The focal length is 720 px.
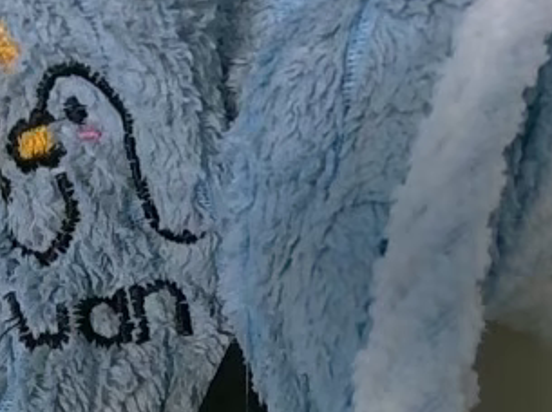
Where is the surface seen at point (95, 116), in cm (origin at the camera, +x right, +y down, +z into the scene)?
(-2.2, -1.1, 8.5)

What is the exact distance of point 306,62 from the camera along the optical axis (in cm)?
8.4

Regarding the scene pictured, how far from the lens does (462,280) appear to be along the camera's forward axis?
74 millimetres

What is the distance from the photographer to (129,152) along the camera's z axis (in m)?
0.086

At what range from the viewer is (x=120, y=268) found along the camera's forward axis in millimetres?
87

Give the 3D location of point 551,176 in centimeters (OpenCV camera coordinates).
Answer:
(3.6, -0.4, 9.5)

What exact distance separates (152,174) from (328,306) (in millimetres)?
27

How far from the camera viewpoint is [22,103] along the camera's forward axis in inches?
3.31

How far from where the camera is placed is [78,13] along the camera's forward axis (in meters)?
0.084

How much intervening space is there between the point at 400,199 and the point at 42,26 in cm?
4.5

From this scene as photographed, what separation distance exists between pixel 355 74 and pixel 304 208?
16 mm

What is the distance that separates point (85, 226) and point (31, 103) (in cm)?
1.6

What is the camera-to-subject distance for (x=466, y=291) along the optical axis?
7.3 cm

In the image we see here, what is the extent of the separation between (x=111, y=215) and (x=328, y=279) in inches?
1.10

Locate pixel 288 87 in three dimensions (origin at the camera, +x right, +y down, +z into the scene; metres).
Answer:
(0.001, -0.014, 0.084)

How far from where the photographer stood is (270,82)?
86 millimetres

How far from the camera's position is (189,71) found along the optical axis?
87mm
